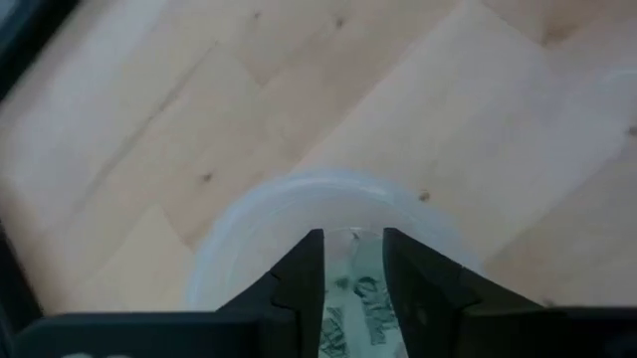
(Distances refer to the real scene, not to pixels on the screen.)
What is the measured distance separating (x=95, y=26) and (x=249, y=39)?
129 millimetres

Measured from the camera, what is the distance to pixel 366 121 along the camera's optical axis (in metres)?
0.163

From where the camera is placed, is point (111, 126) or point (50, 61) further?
point (50, 61)

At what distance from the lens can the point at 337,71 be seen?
171 millimetres

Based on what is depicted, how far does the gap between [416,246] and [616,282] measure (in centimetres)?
10.0

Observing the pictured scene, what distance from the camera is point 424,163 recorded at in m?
0.153

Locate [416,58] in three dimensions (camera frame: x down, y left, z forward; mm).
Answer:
(-62, -47, 159)

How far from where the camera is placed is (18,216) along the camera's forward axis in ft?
0.753

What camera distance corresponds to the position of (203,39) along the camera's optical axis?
0.199m

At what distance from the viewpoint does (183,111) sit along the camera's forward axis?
19.7 centimetres

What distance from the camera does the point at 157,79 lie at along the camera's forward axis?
206 mm

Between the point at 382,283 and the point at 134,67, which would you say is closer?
the point at 382,283

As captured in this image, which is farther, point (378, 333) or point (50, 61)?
point (50, 61)

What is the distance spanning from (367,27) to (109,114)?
177 millimetres

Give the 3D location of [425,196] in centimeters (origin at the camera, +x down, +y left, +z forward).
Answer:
(0.7, -4.9, 15.1)

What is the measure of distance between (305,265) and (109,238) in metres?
0.182

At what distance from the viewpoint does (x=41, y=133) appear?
0.762 feet

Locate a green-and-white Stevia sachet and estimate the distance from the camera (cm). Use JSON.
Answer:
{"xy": [350, 310], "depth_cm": 14.6}
